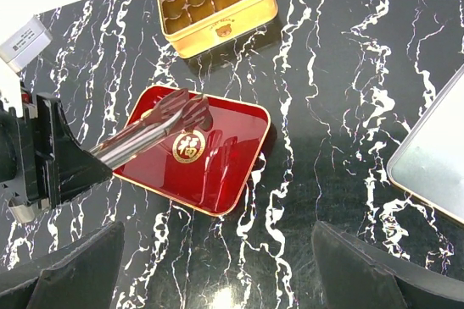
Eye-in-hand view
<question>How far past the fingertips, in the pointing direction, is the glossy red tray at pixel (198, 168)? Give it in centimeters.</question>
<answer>25.8 centimeters</answer>
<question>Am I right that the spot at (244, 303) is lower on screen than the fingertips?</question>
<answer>Yes</answer>
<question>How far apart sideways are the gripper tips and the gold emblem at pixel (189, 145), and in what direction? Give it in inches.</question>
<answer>Left: 1.8 inches</answer>
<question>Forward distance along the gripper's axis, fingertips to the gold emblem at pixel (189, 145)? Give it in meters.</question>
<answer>0.299 meters</answer>
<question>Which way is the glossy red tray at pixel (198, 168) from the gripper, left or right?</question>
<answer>Left</answer>
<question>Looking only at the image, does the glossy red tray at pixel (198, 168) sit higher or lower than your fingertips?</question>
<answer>Higher</answer>
